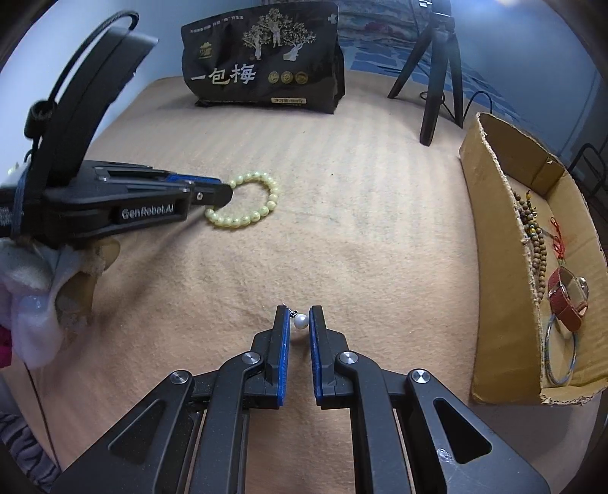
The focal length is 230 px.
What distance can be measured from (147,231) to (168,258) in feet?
0.14

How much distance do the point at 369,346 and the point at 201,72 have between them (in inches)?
15.40

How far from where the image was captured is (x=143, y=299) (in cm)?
14.6

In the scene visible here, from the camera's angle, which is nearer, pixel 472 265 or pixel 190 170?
pixel 472 265

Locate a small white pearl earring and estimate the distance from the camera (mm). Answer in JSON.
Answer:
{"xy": [300, 321], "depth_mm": 126}

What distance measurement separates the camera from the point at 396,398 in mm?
64

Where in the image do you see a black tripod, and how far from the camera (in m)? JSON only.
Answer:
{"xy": [437, 75], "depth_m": 0.177}

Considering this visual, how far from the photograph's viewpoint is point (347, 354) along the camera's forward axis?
0.08m

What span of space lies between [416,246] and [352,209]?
56 millimetres

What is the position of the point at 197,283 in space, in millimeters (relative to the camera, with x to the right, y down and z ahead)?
(-71, 22, 151)

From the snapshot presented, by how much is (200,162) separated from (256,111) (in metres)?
0.11

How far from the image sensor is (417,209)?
172mm

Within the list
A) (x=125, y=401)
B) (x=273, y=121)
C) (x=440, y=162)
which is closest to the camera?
(x=125, y=401)

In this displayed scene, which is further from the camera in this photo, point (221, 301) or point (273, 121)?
point (273, 121)

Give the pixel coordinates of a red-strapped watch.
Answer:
[566,299]

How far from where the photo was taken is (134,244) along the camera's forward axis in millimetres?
171

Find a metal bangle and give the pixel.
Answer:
[559, 357]

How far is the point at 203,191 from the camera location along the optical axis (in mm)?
155

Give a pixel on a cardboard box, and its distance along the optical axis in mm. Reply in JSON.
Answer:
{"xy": [490, 228], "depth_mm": 126}

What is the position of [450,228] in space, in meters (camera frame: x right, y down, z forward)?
(0.124, -0.020, 0.162)

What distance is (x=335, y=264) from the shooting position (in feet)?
0.50

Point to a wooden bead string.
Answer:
(531, 235)

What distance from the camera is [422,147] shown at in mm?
219
